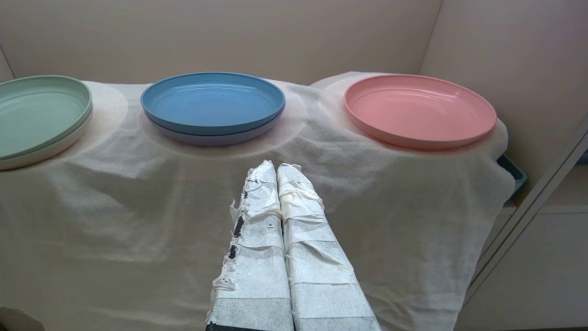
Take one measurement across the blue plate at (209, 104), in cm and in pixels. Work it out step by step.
Actual size ≈ 19.3 cm
Opposite edges: (141, 104), (284, 104)
Size in the image = 284 - 141 = 143 px
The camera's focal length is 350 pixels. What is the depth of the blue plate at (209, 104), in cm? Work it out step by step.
Distance = focal length × actual size / size in the image = 350 × 19.3 / 143 = 47.2 cm
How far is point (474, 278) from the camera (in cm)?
57.3
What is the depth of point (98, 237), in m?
0.41
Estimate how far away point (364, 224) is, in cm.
44.6
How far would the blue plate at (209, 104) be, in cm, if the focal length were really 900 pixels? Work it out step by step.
Distance = focal length × actual size / size in the image = 900 × 19.3 / 143 = 121.5 cm
